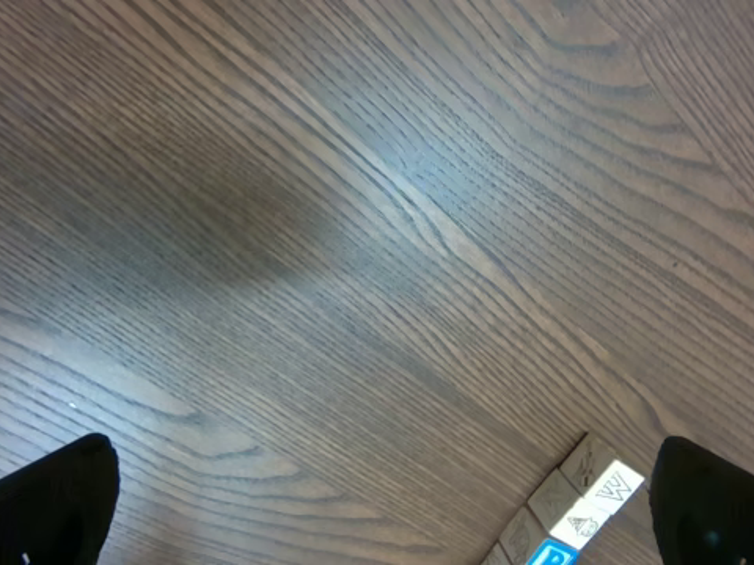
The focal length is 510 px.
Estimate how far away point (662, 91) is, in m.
0.269
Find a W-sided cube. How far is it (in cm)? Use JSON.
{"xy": [603, 479], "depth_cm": 30.1}
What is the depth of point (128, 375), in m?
0.254
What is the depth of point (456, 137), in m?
0.254
